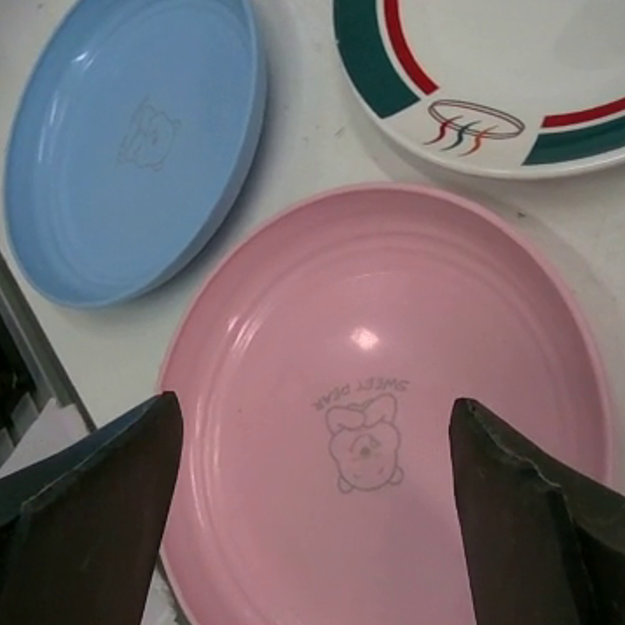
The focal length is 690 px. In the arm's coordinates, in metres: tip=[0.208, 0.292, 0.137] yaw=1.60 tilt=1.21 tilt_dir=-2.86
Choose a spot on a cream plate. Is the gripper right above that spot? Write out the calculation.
Cream plate: at (519, 41)
Spot straight below the gripper: (501, 454)
Offset right in the picture ≈ 0.019 m
Offset up in the picture ≈ 0.158 m
Picture right, in the arm's axes = (cos(yaw), sin(yaw)) = (cos(1.60), sin(1.60)) = (-0.029, 1.000)
Picture up, in the arm's axes = (-sin(yaw), cos(yaw)) = (-1.000, -0.029)
Move = offset right × picture right + offset up × picture up = 0.019 × (-0.029, 1.000) + 0.158 × (-1.000, -0.029) = (-0.159, 0.014) m
Target = tip + move = (0.208, 0.292) + (-0.159, 0.014) = (0.049, 0.306) m
Distance to move = √((-0.159)² + 0.014²) = 0.160 m
Lined up (within 0.02 m)? 0.160 ≥ 0.02, so no
